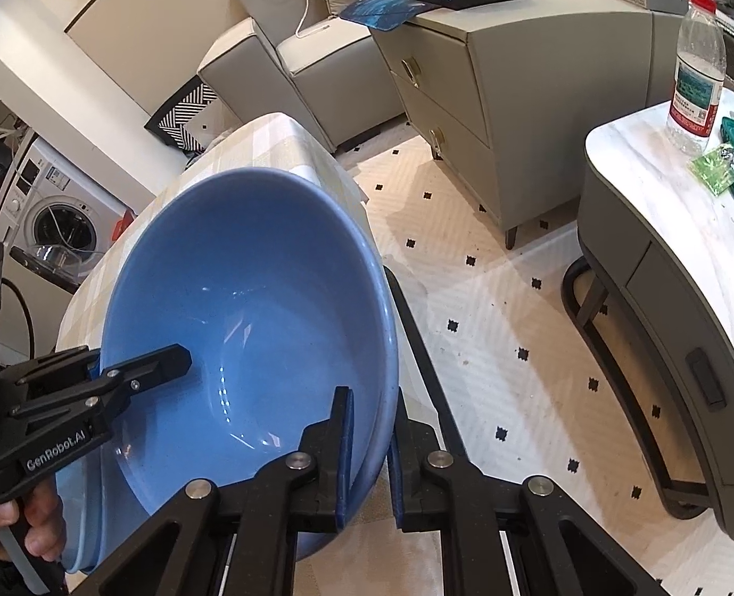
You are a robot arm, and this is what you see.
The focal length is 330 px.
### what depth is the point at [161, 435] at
14.1 cm

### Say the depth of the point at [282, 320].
16.7 cm

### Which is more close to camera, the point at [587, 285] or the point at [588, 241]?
the point at [588, 241]

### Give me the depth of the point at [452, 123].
48.9 cm

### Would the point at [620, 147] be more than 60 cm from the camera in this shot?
no

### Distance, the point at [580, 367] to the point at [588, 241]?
25.6 cm

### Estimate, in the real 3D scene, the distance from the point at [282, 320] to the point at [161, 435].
9.7 cm

